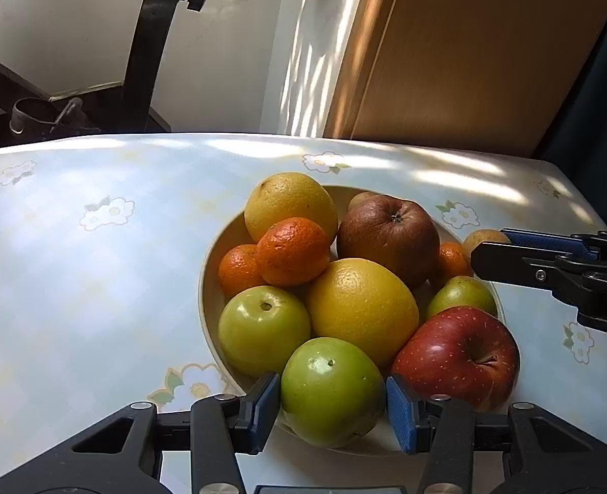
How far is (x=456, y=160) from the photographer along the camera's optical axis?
420 mm

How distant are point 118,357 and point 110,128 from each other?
634 mm

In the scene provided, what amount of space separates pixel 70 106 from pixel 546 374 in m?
0.645

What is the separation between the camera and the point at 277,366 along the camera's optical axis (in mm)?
175

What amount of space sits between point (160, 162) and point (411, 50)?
281 mm

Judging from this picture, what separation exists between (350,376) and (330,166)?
0.256 m

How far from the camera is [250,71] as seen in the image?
0.945 metres

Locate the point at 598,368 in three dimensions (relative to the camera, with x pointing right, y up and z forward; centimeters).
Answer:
(25.2, -9.7, 24.2)

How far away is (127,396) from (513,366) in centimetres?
20.3

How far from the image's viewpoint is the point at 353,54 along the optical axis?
15.56 inches

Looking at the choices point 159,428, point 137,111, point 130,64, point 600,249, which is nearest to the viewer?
point 159,428

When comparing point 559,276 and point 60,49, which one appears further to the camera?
point 60,49

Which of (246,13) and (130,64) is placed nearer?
(130,64)

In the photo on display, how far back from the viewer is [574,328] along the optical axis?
0.269 meters

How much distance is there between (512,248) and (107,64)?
1.009m

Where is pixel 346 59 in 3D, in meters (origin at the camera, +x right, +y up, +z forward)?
(0.047, 0.224, 0.413)

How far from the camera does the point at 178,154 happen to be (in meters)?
0.335

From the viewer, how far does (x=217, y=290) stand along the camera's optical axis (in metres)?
0.214

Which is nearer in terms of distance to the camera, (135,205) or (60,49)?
(135,205)

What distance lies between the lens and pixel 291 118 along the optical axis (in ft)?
2.360

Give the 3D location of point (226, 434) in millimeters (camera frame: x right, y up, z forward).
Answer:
(-19, -44, 82)

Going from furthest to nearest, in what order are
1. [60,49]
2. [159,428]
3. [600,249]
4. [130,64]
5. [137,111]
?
1. [60,49]
2. [137,111]
3. [130,64]
4. [600,249]
5. [159,428]

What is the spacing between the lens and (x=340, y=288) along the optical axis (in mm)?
191
